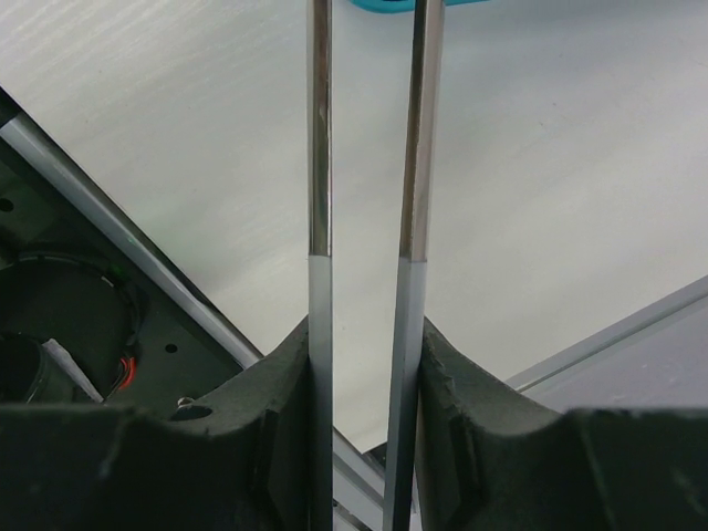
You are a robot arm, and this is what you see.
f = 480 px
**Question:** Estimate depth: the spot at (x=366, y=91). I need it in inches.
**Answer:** 8.3

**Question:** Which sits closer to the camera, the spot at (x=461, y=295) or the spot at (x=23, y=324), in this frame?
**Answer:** spot at (x=23, y=324)

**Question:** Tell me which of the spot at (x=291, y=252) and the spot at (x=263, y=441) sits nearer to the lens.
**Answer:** spot at (x=263, y=441)

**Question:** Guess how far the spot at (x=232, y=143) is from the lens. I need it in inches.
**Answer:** 8.5

